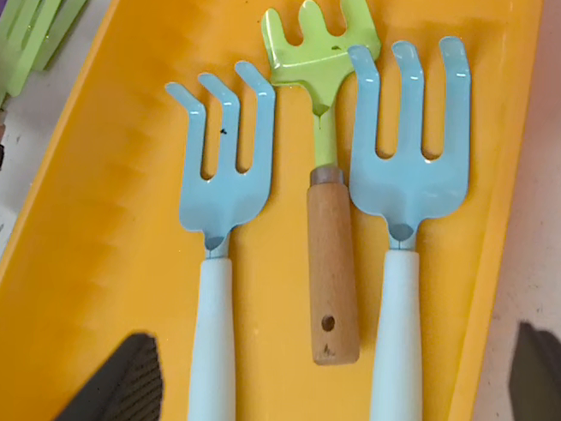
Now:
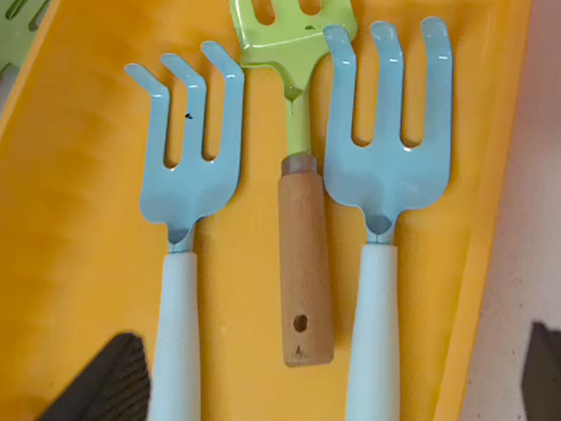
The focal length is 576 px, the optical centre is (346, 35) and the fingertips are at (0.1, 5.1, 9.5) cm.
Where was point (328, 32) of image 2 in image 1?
[353, 52]
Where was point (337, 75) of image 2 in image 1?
[362, 93]
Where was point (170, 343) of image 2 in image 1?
[207, 343]
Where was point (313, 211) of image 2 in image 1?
[339, 219]
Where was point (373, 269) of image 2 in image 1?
[395, 274]
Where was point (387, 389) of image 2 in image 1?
[409, 387]
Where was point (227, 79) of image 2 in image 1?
[259, 96]
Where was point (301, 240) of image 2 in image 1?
[328, 246]
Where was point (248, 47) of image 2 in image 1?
[279, 67]
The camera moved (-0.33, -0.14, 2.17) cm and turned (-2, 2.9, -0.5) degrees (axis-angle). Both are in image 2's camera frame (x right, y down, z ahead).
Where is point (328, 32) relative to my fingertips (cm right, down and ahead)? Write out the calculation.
In image 1: (353, 52)
Lens distortion: small
With the camera's turn undone = (353, 52) rotated by (2, -2.9, 0.5) degrees = (324, 32)
Disparity in x = 324 − 328 = -4 px, too small to triangulate
Depth by eye ≈ 31.6 cm
Right of the camera = (x − centre x) × depth ÷ focal length = (328 − 346) × 31.6 ÷ 576 = -1.0 cm
Down from the camera = (y − centre y) × depth ÷ focal length = (32 − 35) × 31.6 ÷ 576 = -0.2 cm
From the fingertips = (right, down, depth) − fingertips = (-1.0, -0.2, 31.6) − (0.1, 5.1, 9.5) = (-1.1, -5.3, 22.1) cm
Between the fingers? no
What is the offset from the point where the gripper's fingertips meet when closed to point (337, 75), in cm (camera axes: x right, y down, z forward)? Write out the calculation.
In image 1: (362, 93)
Lens distortion: small
With the camera's turn undone = (362, 93) rotated by (2, -2.9, 0.5) degrees = (332, 73)
Disparity in x = 332 − 337 = -5 px, too small to triangulate
Depth by eye ≈ 31.8 cm
Right of the camera = (x − centre x) × depth ÷ focal length = (337 − 346) × 31.8 ÷ 576 = -0.5 cm
Down from the camera = (y − centre y) × depth ÷ focal length = (75 − 35) × 31.8 ÷ 576 = 2.2 cm
From the fingertips = (right, down, depth) − fingertips = (-0.5, 2.2, 31.8) − (0.1, 5.1, 9.5) = (-0.6, -2.9, 22.3) cm
Between the fingers? no
